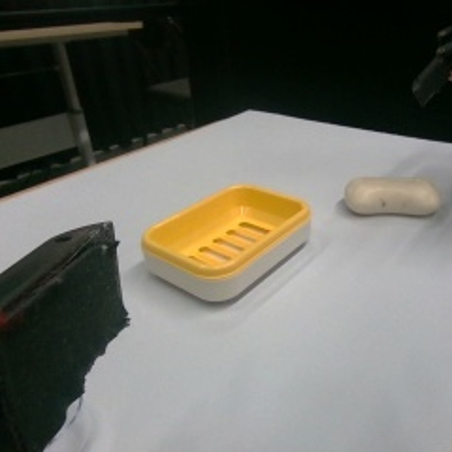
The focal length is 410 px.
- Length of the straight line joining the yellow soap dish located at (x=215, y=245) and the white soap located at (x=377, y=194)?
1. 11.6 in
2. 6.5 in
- 2
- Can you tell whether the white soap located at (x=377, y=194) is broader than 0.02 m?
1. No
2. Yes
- 2
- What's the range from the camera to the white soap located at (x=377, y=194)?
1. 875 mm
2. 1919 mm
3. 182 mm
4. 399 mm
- 4
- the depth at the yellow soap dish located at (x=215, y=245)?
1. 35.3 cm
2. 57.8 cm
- 1
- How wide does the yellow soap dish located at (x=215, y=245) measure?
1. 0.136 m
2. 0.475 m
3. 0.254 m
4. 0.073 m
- 1
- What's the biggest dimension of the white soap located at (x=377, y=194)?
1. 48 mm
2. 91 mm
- 2
